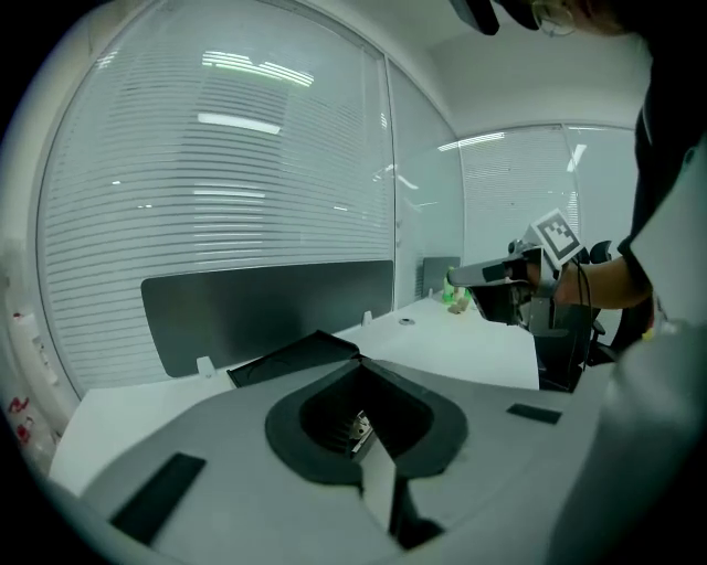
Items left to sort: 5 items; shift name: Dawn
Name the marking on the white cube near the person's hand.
A black-and-white square fiducial code
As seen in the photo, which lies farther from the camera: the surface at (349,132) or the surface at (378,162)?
The surface at (378,162).
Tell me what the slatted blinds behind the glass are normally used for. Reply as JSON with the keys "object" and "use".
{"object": "blinds", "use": "blocking light and giving privacy"}
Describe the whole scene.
A fisheye view shows an office-like room with white desks, dark desk dividers and large glass partitions with blinds behind them. On the right, a person is holding a dark handheld device with a cube attached to it. A grey and black gripper fills the foreground, and a black tray-like object lies on the desk just beyond it.
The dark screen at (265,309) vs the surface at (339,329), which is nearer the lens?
The dark screen at (265,309).
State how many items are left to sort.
5 items
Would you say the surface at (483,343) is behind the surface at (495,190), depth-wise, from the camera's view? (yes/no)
No.
